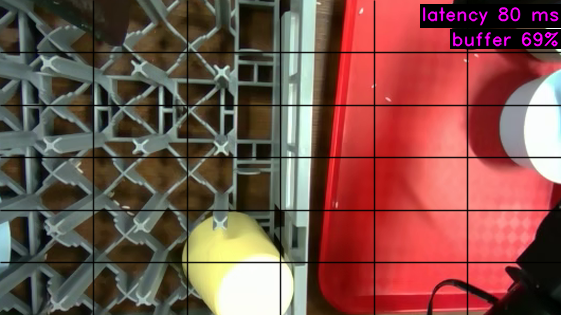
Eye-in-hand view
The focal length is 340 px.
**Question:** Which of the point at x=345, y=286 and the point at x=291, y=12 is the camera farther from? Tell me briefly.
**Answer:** I'd go with the point at x=345, y=286.

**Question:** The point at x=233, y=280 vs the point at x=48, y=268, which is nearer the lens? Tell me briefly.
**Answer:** Going with the point at x=233, y=280.

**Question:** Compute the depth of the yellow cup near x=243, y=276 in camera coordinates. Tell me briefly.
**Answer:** Roughly 23.5 centimeters.

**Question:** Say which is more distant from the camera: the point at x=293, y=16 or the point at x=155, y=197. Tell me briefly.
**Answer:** the point at x=155, y=197

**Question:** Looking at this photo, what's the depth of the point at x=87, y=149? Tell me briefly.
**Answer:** Approximately 30.1 centimeters.

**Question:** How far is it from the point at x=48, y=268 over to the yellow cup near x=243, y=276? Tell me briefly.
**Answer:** 18.6 centimeters

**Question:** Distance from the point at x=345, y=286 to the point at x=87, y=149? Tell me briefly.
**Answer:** Roughly 28.4 centimeters.

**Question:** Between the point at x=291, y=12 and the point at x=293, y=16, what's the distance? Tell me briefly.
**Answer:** It's about 0.4 centimeters.

